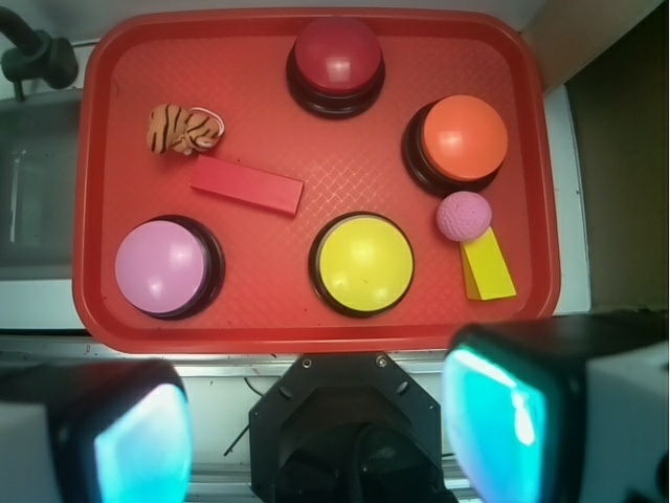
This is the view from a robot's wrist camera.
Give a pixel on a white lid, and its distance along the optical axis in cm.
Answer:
The camera can't see the white lid from here.
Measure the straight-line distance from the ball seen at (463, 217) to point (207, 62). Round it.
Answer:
around 26 centimeters
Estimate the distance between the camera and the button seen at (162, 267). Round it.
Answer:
around 26 centimeters
